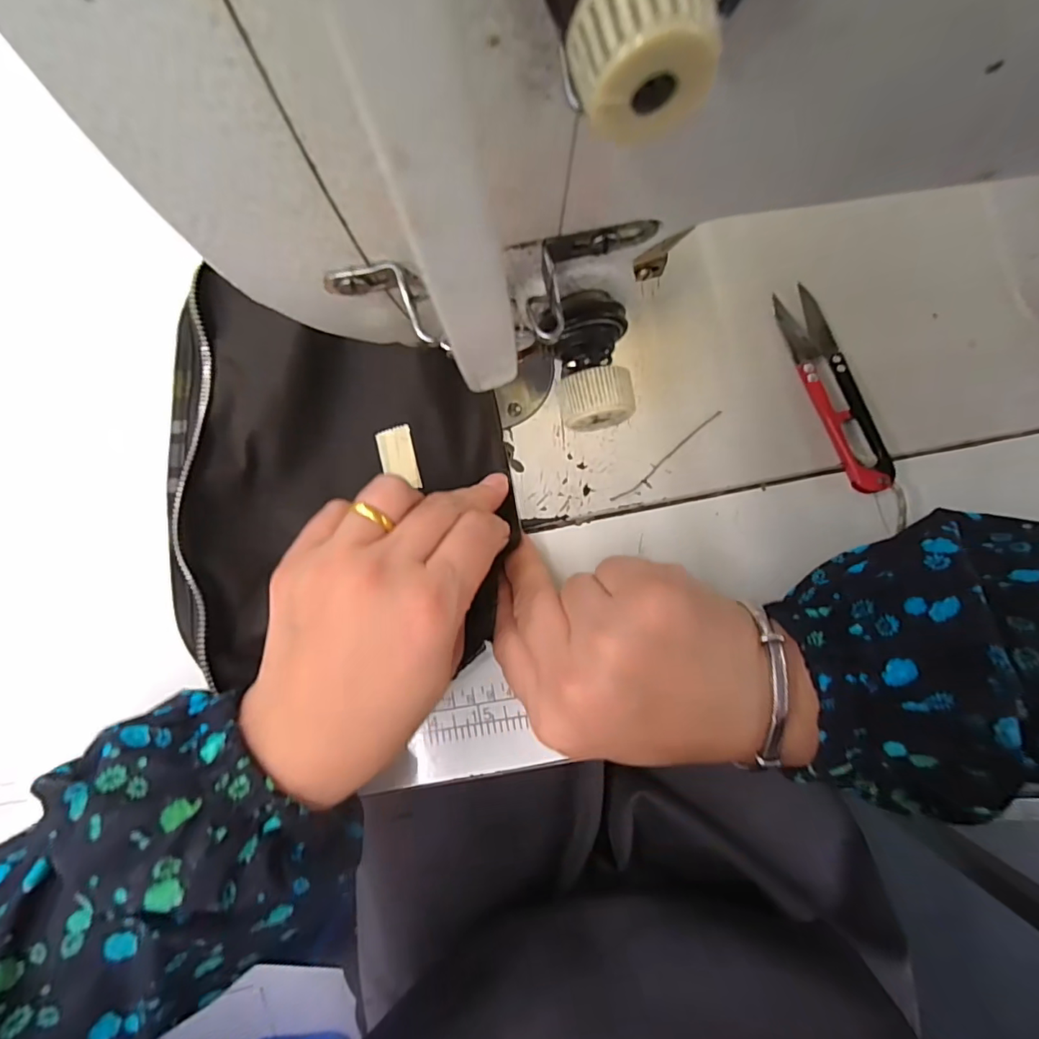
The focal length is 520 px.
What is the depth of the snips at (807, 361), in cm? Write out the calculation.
Endpoints: (798, 284), (892, 487)
Physical span ≈ 10.9 cm
Span in the image = √((892 - 798)² + (487 - 284)²) = 224 px
Distance = focal length × physical span / span in the image = 520 × 10.9 / 224 = 25.3 cm
